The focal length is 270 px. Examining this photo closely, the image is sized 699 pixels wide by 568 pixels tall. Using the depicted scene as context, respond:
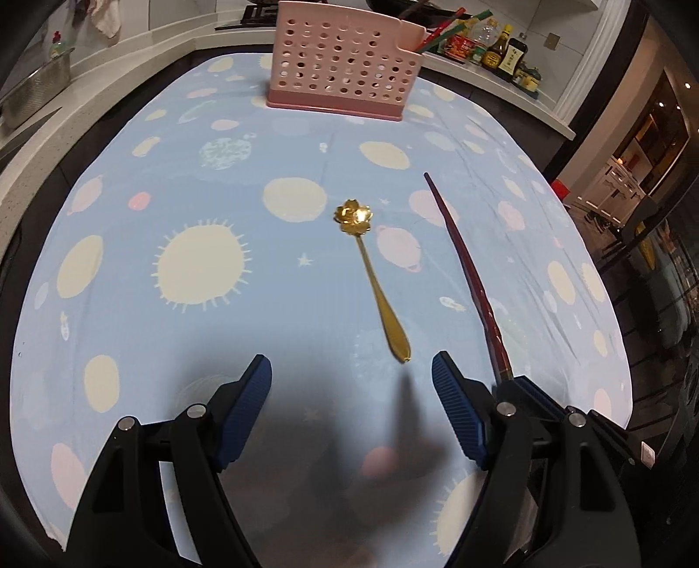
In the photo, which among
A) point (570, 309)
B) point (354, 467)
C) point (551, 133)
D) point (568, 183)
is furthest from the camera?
point (568, 183)

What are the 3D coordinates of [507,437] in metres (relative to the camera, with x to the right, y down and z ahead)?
(0.046, 0.044, 0.058)

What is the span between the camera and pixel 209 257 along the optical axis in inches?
6.11

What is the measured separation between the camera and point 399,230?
202 millimetres

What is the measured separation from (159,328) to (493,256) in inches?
10.15

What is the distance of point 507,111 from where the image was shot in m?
0.636

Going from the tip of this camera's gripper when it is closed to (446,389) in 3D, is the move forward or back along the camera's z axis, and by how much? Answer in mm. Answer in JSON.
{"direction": "back", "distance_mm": 34}

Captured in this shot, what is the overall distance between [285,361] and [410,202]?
0.546 ft

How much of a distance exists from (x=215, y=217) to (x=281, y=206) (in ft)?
0.163

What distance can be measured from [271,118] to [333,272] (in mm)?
213

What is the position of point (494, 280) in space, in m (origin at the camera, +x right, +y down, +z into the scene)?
(0.119, -0.002, 0.199)

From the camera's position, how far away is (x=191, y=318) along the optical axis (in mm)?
134

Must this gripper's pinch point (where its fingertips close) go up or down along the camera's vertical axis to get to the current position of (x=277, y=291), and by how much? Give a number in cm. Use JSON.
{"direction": "up", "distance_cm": 3.0}

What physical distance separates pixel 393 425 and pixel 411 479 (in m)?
0.035

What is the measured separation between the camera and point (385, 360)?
14.8cm

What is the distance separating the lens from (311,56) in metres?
0.222

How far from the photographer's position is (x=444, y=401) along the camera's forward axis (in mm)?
98

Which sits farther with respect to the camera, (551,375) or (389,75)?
(389,75)

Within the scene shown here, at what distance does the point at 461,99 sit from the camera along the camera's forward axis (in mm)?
444

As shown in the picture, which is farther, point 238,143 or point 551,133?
point 551,133

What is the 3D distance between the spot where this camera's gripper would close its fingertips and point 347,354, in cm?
1.5

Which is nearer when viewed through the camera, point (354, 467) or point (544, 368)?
point (354, 467)

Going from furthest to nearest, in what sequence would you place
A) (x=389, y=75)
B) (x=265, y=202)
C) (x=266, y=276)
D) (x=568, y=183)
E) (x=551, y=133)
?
(x=568, y=183) → (x=551, y=133) → (x=389, y=75) → (x=265, y=202) → (x=266, y=276)

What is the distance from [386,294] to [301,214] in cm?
8.3

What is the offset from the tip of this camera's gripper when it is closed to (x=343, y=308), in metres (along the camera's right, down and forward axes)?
(-0.003, -0.020, 0.029)

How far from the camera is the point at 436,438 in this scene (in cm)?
12.9

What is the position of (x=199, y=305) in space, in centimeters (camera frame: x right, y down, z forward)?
(-8.7, 1.3, 13.9)
